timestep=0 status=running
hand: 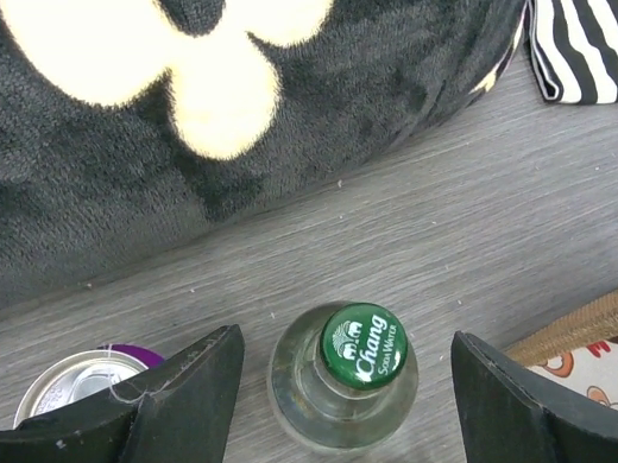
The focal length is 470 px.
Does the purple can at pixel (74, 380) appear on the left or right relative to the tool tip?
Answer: left
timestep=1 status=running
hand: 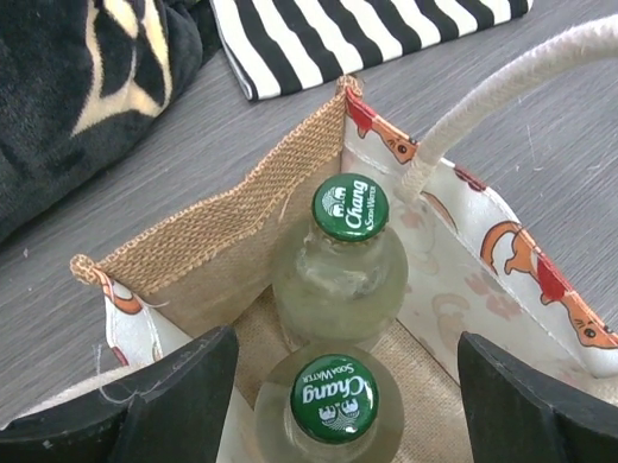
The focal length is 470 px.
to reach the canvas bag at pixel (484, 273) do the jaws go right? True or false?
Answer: True
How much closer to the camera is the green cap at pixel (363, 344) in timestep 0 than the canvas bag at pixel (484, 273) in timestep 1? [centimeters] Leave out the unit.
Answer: 7.0
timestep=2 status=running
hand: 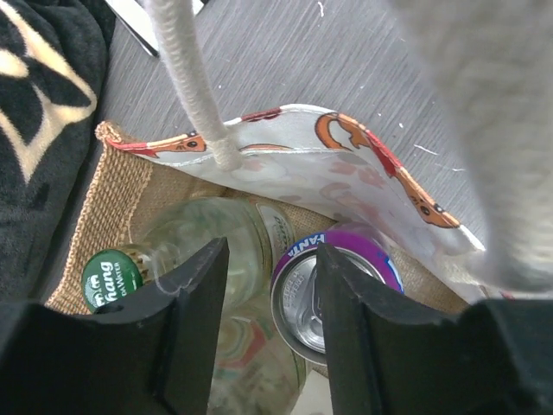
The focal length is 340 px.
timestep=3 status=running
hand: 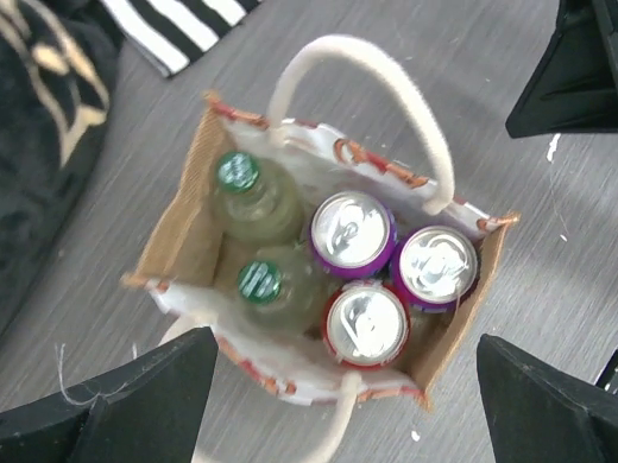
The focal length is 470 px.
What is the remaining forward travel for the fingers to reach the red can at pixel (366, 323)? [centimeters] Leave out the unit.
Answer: 10.1
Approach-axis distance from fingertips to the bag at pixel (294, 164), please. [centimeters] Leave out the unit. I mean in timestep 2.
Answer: 4.1
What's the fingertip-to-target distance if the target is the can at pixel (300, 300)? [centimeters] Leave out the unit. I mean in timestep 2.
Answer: 2.8
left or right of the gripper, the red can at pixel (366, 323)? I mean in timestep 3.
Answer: right
